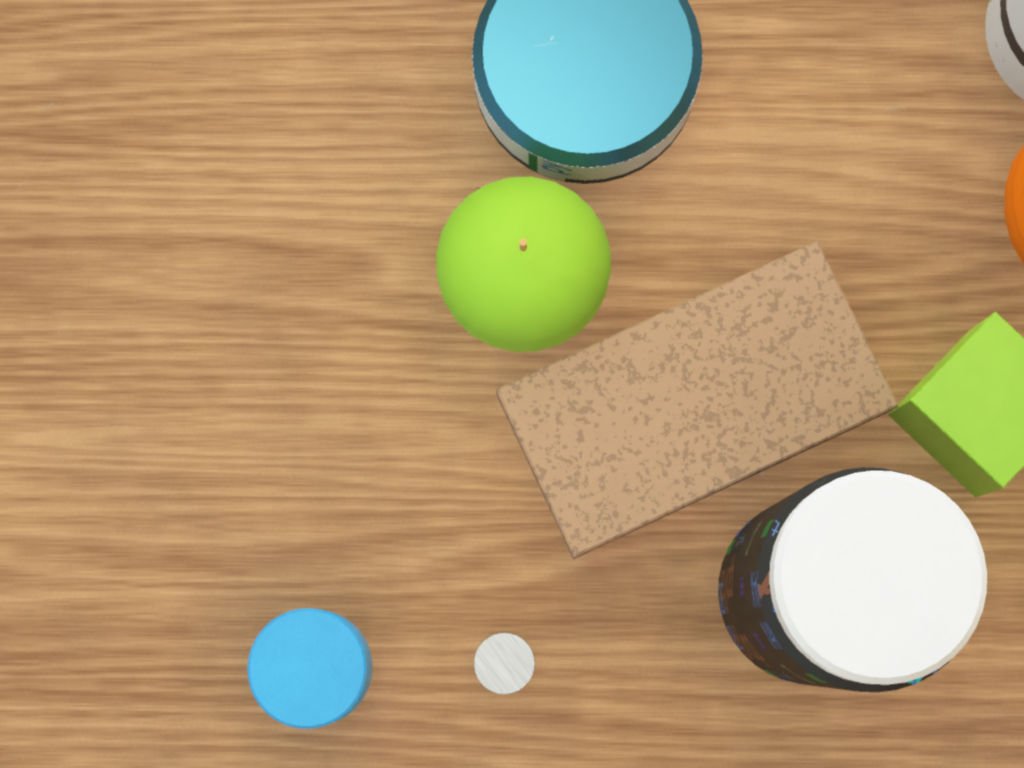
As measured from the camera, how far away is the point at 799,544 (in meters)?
0.580

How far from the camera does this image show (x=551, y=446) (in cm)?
71.8

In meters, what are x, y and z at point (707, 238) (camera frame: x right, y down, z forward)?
(0.074, -0.055, 0.749)

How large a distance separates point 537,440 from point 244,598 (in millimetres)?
125

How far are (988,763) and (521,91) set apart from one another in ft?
0.983

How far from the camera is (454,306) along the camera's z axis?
70.6 centimetres

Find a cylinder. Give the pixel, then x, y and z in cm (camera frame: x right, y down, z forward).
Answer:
(309, 668), at (-7.2, 10.1, 70.0)

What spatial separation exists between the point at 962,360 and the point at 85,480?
32.5 cm

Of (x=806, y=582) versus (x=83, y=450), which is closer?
(x=806, y=582)

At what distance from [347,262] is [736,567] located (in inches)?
7.64

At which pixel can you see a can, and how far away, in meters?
(586, 82), 0.721 meters

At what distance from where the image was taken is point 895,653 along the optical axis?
0.575 m

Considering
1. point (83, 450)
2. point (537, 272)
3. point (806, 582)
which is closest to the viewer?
point (806, 582)

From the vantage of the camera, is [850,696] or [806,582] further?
[850,696]

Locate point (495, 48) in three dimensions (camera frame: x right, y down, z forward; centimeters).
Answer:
(-0.6, -12.3, 72.3)

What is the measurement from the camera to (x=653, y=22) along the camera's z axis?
2.375ft

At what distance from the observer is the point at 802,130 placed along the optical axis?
75.4cm

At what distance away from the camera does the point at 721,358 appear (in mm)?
721

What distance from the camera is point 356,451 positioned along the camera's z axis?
0.739m
